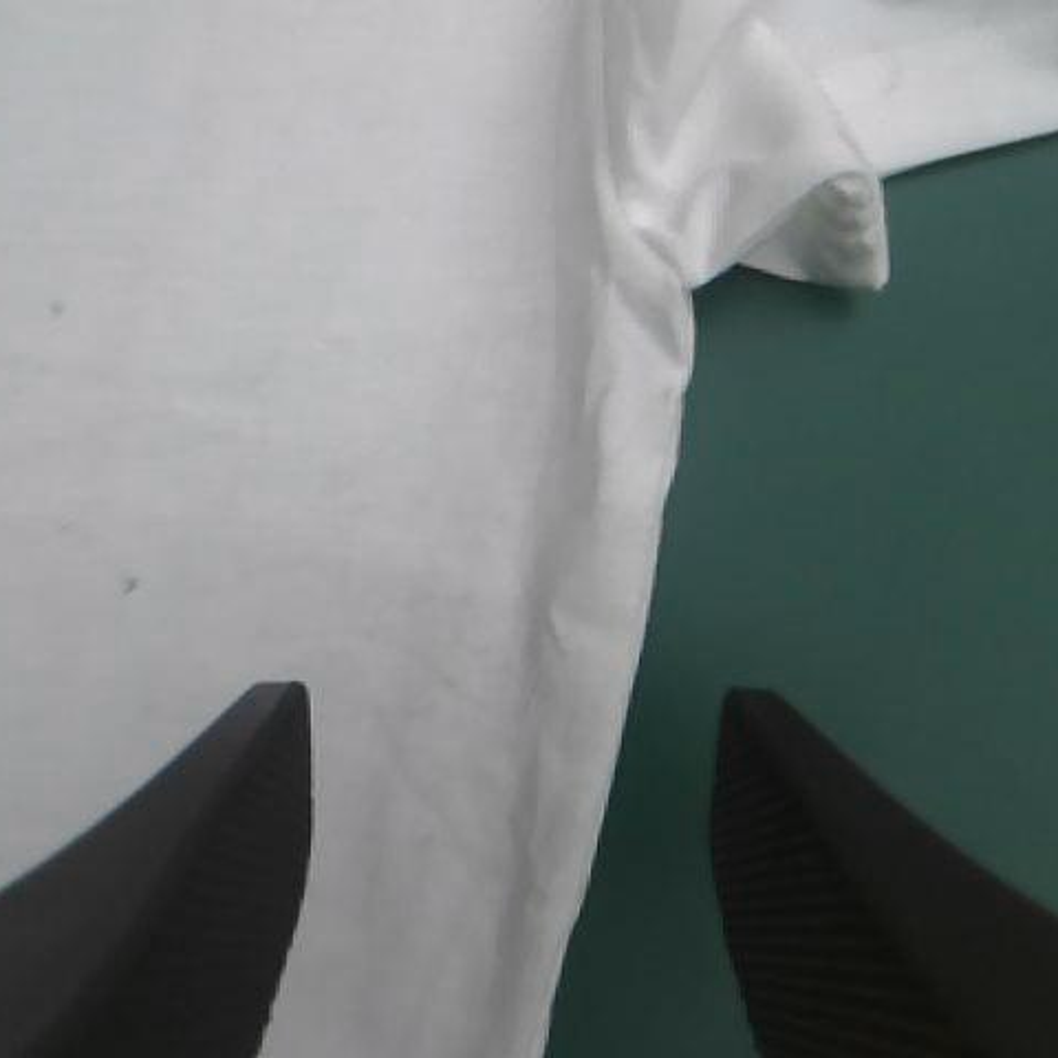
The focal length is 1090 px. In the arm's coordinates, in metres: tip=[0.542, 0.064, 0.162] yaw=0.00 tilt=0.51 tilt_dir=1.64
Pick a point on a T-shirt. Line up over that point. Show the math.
T-shirt: pixel (245, 336)
Going straight down, the gripper lands at: (521, 715)
Gap right in the image ≈ -0.056 m
Gap up in the image ≈ 0.073 m
Image right, in the arm's axes = (cos(yaw), sin(yaw)) = (cos(0.00), sin(0.00)) = (1.000, 0.000)
Image up, in the arm's axes = (-sin(yaw), cos(yaw)) = (0.000, 1.000)
Move = gap right · image right + gap up · image up = -0.056 · (1.000, 0.000) + 0.073 · (0.000, 1.000) = (-0.056, 0.073) m
Goal = tip + move = (0.542, 0.064) + (-0.056, 0.073) = (0.486, 0.137) m
Length of the move = √((-0.056)² + 0.073²) = 0.092 m
Lined up to begin with (within 0.02 m)? 0.092 ≥ 0.02, so no
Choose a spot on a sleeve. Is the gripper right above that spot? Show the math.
Sleeve: pixel (759, 115)
Going straight down, the gripper lands at: (521, 715)
Gap right in the image ≈ 0.046 m
Gap up in the image ≈ 0.118 m
Image right, in the arm's axes = (cos(yaw), sin(yaw)) = (cos(0.00), sin(0.00)) = (1.000, 0.000)
Image up, in the arm's axes = (-sin(yaw), cos(yaw)) = (0.000, 1.000)
Move = gap right · image right + gap up · image up = 0.046 · (1.000, 0.000) + 0.118 · (0.000, 1.000) = (0.046, 0.118) m
Goal = tip + move = (0.542, 0.064) + (0.046, 0.118) = (0.588, 0.182) m
Length of the move = √(0.046² + 0.118²) = 0.127 m
Lined up (within 0.02 m)? 0.127 ≥ 0.02, so no
